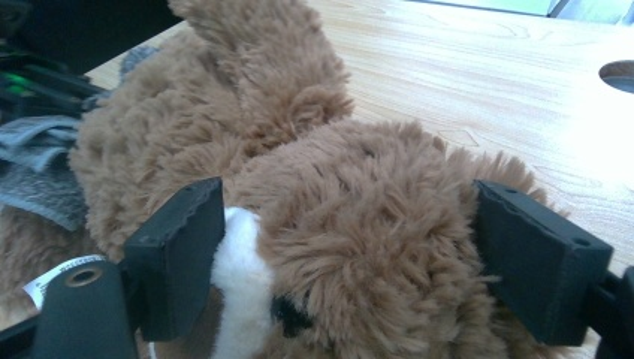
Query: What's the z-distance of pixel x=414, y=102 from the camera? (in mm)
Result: Around 281 millimetres.
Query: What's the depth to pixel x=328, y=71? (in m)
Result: Around 0.17 metres.
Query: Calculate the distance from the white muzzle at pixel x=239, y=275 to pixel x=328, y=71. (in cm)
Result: Around 12 centimetres.
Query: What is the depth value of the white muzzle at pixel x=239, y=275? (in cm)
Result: Around 8 centimetres.
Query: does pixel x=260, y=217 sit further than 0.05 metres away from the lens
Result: Yep.
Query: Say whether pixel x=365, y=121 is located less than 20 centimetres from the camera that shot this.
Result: Nope.
